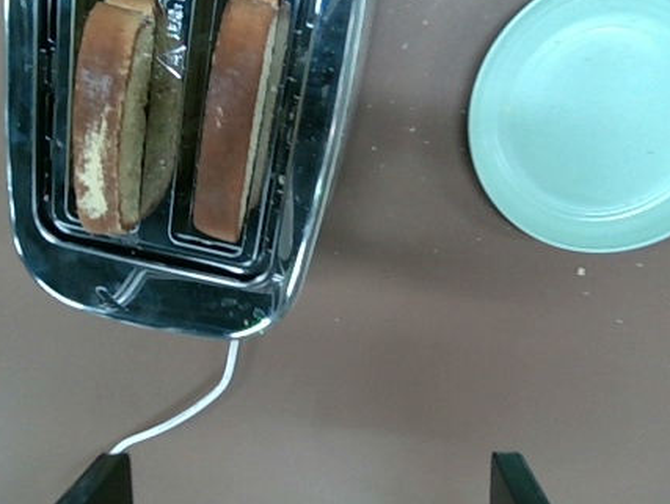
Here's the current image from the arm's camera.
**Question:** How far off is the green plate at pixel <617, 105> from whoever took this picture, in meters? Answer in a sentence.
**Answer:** From the lens, the green plate at pixel <617, 105> is about 0.424 m away.

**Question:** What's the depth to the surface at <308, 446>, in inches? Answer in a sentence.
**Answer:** Along the camera's viewing axis, the surface at <308, 446> is 22.7 in out.

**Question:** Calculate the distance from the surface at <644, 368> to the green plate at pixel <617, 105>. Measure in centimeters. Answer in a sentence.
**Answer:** Going straight from the surface at <644, 368> to the green plate at pixel <617, 105> covers 22.9 cm.

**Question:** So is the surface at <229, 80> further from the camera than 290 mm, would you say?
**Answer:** nope

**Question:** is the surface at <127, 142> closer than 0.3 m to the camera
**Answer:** yep

